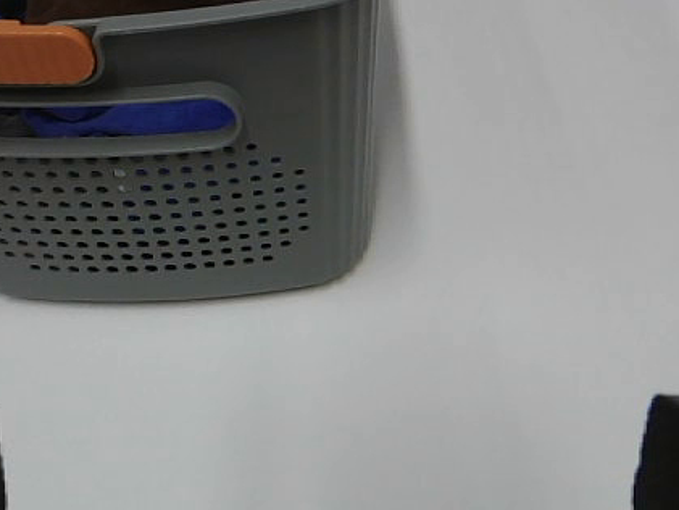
What's the distance from my viewpoint to the grey perforated basket at pixel <171, 202> (millimetres)? Answer: 380
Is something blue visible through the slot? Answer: Yes, something blue is.
How far does the camera sit from the spot at <376, 131> (millimetres)? Answer: 542
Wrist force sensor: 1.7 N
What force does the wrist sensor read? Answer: 1.7 N
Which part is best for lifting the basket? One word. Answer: Handle
How far does the spot at <257, 113> lie from the point of view of this shot (millimetres)? Answer: 339
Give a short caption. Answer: Basket on a white surface
